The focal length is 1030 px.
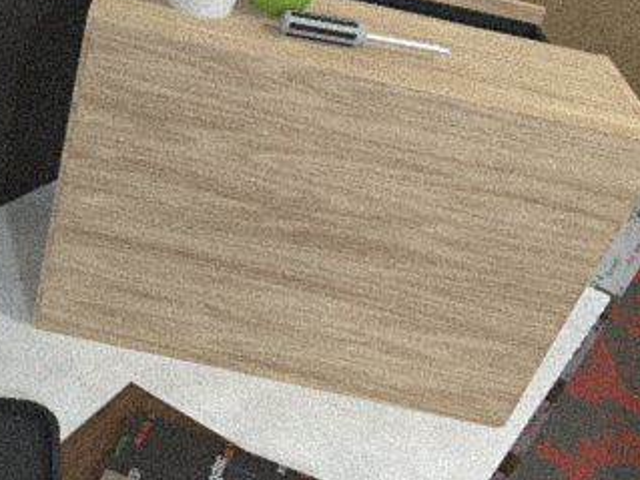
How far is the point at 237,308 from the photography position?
3.467 feet

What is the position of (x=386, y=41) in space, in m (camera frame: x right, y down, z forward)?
(0.057, -0.180, 0.988)

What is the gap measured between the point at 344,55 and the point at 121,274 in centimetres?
29.9

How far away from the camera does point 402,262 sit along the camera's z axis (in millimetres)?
1038

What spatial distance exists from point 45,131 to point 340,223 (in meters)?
0.476

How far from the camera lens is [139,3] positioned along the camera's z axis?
939mm

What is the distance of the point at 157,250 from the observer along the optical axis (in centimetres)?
101.3

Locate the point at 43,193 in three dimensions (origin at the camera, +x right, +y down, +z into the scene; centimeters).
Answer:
(-34.6, -6.1, 127.8)

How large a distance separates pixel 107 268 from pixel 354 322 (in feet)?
0.841

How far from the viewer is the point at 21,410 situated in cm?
93.3

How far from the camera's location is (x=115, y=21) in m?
0.890

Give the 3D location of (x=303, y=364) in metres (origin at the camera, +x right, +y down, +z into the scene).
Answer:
(-0.016, 0.131, 1.101)

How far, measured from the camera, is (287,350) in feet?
3.574

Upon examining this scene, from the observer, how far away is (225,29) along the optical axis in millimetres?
942

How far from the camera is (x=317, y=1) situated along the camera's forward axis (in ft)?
3.510
